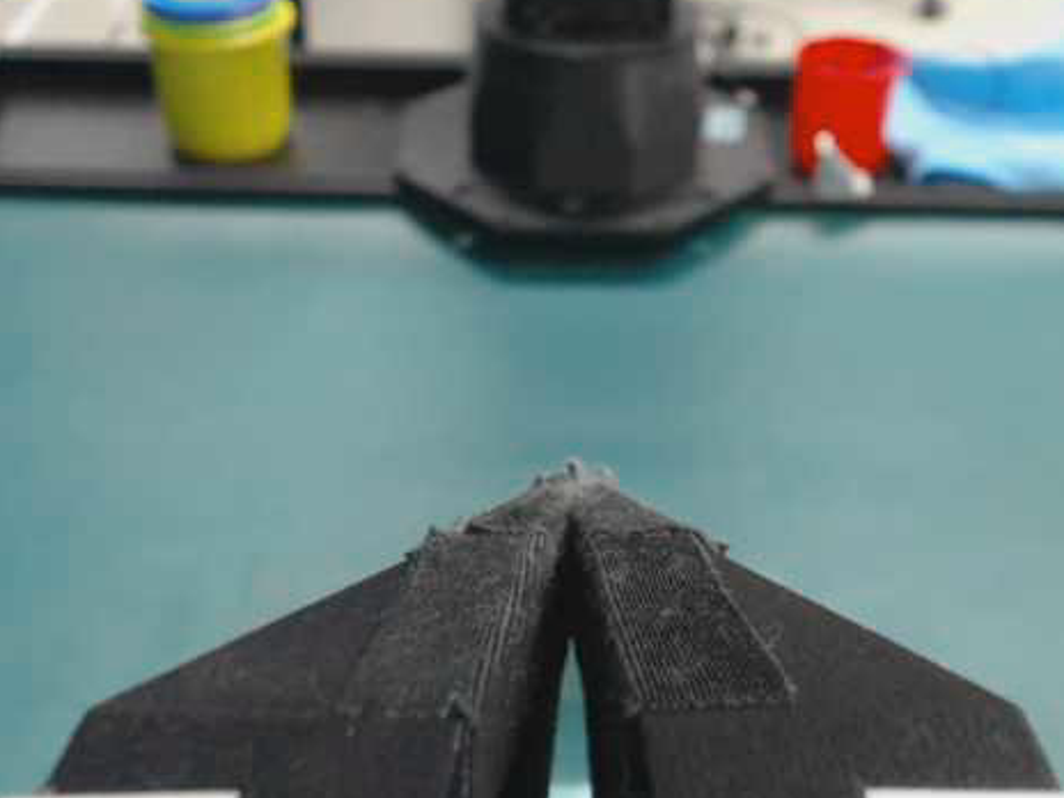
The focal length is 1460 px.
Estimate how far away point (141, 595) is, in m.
0.575
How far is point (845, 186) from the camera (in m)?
0.908
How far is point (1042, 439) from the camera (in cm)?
69.6
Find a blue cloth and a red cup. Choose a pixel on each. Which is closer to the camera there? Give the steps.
Blue cloth: at (1028, 122), depth ≈ 97.9 cm
Red cup: at (845, 72), depth ≈ 88.3 cm
Comparison: 88.3 < 97.9
Closer: red cup
